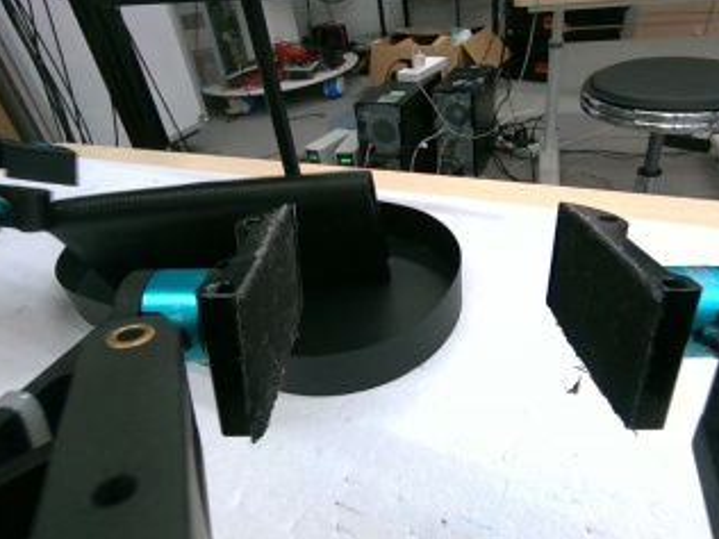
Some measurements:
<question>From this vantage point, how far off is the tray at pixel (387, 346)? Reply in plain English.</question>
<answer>It's 0.24 m away.</answer>
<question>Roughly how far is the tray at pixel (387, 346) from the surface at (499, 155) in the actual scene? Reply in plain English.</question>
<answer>Roughly 1.91 m in a straight line.</answer>
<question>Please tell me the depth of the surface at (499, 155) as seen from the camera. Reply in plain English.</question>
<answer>The depth is 2.00 m.</answer>
